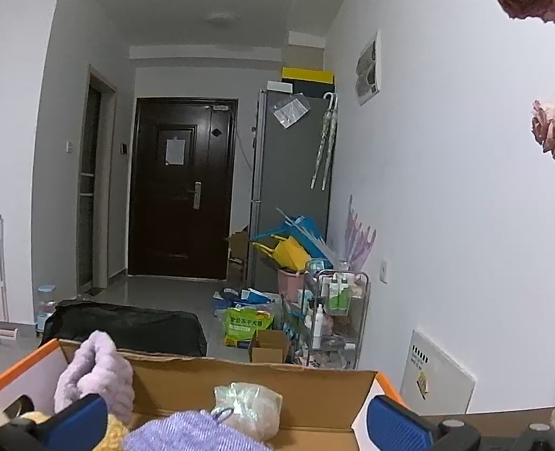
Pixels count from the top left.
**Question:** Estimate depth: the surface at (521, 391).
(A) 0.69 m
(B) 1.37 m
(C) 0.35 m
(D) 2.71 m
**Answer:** (A) 0.69 m

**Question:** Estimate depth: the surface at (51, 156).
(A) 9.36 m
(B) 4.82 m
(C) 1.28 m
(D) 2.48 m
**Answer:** (D) 2.48 m

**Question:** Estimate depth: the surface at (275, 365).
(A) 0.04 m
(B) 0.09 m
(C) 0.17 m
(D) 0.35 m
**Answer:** (D) 0.35 m

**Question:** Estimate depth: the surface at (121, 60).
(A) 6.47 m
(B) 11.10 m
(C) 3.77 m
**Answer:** (C) 3.77 m

